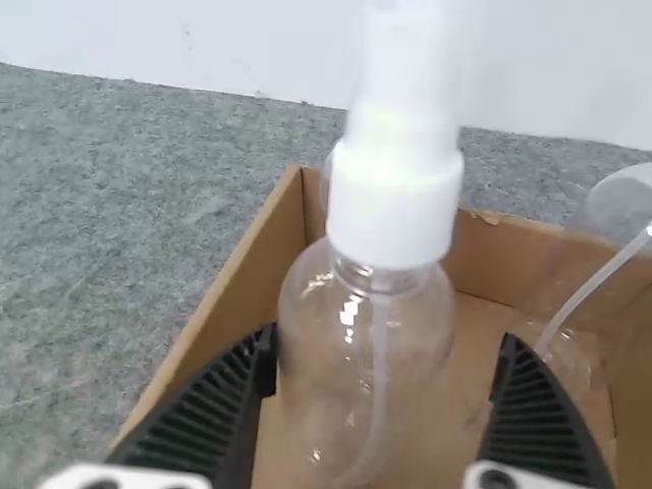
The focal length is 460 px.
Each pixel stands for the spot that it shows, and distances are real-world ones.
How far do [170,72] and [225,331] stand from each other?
0.794 ft

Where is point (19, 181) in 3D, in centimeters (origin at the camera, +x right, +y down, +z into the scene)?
(-18.0, -3.6, 26.3)

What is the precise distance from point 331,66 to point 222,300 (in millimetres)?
210

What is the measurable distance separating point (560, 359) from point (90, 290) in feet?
0.707

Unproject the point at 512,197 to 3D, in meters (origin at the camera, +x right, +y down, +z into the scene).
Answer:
(0.107, -0.029, 0.276)

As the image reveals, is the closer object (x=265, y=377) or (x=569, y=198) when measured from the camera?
(x=265, y=377)

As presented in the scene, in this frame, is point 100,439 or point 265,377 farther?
point 100,439

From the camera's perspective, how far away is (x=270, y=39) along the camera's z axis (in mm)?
302

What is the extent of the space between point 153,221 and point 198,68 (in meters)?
0.137

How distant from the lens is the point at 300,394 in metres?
0.115

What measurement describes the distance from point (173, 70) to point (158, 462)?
0.313m

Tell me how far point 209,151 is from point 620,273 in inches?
9.13

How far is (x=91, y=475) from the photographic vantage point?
0.070 metres

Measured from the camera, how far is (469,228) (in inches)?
7.69

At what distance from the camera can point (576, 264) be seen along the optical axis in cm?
19.0

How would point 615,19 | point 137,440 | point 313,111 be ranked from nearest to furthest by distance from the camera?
1. point 137,440
2. point 615,19
3. point 313,111

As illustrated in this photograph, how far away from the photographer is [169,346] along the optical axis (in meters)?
0.198

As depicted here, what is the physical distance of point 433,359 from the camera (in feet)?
0.350

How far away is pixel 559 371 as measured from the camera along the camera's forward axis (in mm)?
198

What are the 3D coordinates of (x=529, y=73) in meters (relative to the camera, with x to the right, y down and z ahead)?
(0.122, -0.108, 0.291)

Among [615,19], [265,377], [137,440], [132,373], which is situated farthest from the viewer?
[615,19]

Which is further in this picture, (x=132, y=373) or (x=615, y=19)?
(x=615, y=19)

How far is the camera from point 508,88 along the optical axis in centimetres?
30.0
